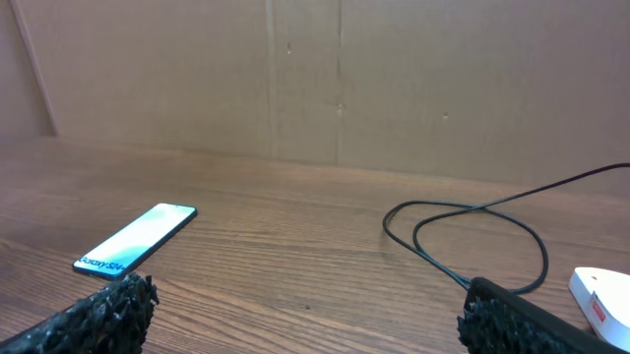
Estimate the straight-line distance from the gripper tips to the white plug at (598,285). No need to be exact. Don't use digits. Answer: Thirty-six centimetres
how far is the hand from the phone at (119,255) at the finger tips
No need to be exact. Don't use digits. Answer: Thirty-nine centimetres
